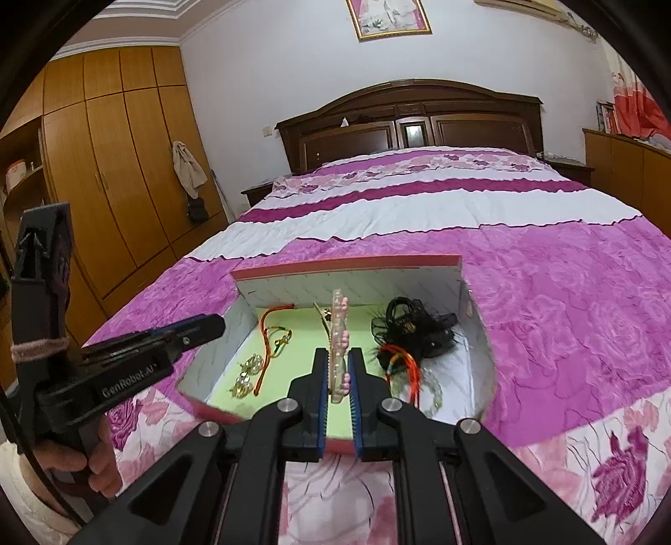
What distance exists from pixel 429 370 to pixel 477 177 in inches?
33.77

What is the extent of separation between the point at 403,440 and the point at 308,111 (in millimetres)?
2124

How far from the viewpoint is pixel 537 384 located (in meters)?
0.158

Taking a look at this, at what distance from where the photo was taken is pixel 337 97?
4.928 ft

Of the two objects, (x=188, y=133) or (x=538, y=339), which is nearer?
(x=538, y=339)

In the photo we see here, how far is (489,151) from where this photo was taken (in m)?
1.127

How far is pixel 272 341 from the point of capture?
1.002 ft

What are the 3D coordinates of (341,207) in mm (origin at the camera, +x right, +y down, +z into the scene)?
(16, -245, 723)

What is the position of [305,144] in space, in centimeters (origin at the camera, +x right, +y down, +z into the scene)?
(-23.1, -111.2, 170.9)

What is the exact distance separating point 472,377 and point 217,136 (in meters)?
2.583

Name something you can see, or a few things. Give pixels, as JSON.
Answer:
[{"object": "wardrobe", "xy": [104, 168]}]

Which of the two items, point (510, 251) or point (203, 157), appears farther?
point (203, 157)

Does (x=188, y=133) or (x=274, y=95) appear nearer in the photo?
(x=274, y=95)

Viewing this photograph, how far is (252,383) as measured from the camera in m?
0.255

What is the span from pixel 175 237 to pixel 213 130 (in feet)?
3.522

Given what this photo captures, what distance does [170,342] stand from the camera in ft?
0.384

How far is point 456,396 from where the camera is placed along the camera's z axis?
18.6 centimetres

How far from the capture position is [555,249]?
30.3 centimetres
